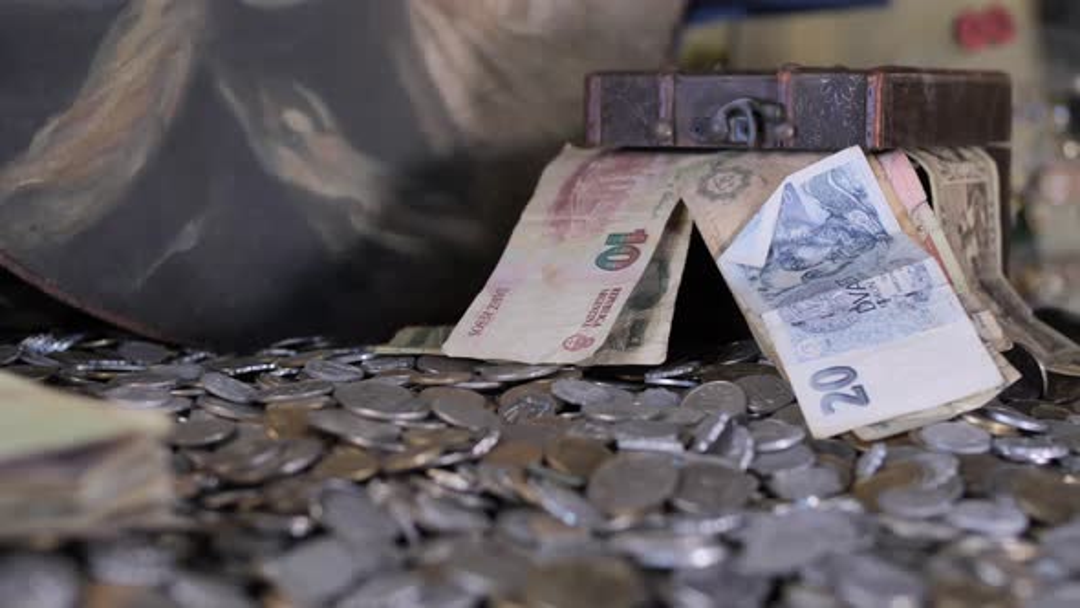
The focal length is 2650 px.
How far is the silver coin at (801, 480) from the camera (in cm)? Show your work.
Edges: (767, 485), (842, 478)
True span: about 2.0 cm
Span in the image = sqrt((842 - 767)^2 + (485 - 478)^2) = 75 px
Distance from the camera = focal length * true span / span in the image = 2650 * 2.0 / 75 = 70.7 cm
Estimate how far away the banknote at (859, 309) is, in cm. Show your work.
Edges: (800, 168), (939, 413)
True span: about 8.2 cm
Span in the image = sqrt((939 - 800)^2 + (413 - 168)^2) = 282 px
Distance from the camera = focal length * true span / span in the image = 2650 * 8.2 / 282 = 77.1 cm
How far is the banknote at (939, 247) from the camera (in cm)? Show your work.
Edges: (902, 151), (880, 439)
True span: about 8.7 cm
Span in the image = sqrt((902 - 880)^2 + (439 - 151)^2) = 289 px
Distance from the camera = focal length * true span / span in the image = 2650 * 8.7 / 289 = 79.8 cm
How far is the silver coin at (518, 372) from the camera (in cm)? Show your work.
Edges: (476, 369), (559, 369)
True span: about 2.4 cm
Span in the image = 559 - 476 = 83 px
Distance from the camera = focal length * true span / span in the image = 2650 * 2.4 / 83 = 76.6 cm
